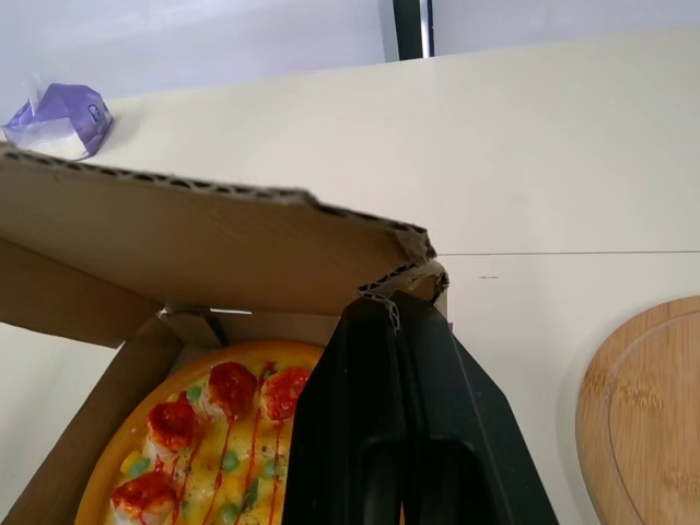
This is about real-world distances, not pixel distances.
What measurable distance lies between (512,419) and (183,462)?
0.212 metres

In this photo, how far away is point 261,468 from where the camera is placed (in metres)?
0.218

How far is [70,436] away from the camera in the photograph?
227mm

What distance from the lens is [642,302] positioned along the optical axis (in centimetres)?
25.8

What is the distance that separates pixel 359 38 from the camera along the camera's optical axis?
0.697 meters

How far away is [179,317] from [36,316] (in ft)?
0.249

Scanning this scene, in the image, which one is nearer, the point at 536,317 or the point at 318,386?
the point at 318,386

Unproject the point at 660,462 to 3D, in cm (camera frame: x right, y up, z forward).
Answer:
(13.9, -8.9, 19.1)

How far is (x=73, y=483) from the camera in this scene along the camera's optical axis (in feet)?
0.741

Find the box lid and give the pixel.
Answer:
(198, 252)

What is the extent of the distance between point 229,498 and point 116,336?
11.3 centimetres

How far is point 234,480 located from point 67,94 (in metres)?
0.559

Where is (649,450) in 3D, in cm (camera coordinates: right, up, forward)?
(13.7, -8.6, 19.5)

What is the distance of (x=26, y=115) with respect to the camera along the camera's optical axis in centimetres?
52.7

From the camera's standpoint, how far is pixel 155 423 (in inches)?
9.06

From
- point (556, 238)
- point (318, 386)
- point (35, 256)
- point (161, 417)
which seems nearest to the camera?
point (318, 386)

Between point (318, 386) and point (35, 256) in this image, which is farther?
point (35, 256)

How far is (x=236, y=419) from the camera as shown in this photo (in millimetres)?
237
